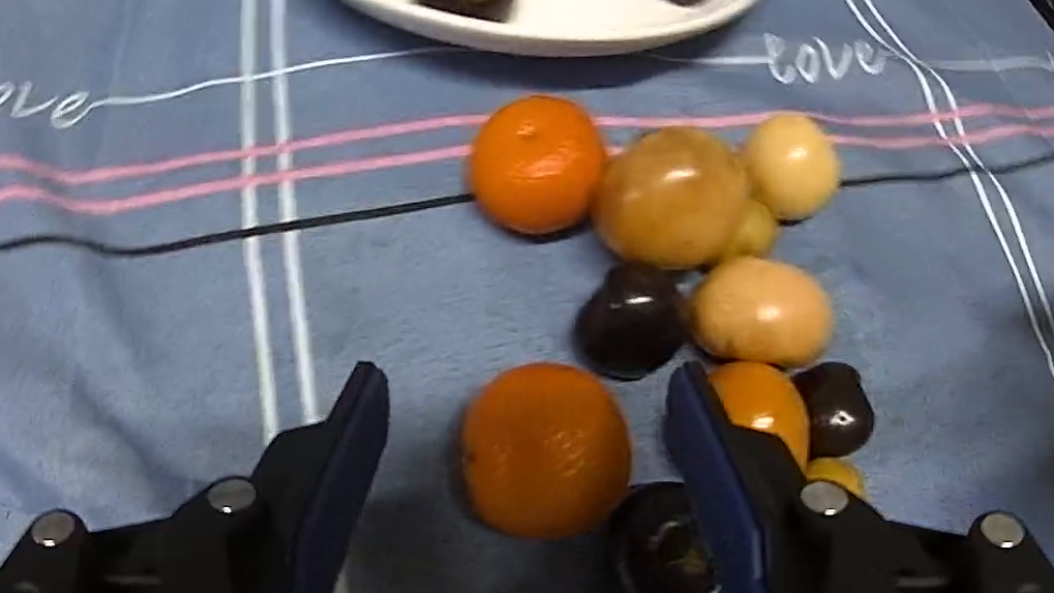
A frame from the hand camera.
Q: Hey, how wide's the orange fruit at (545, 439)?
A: 41 millimetres
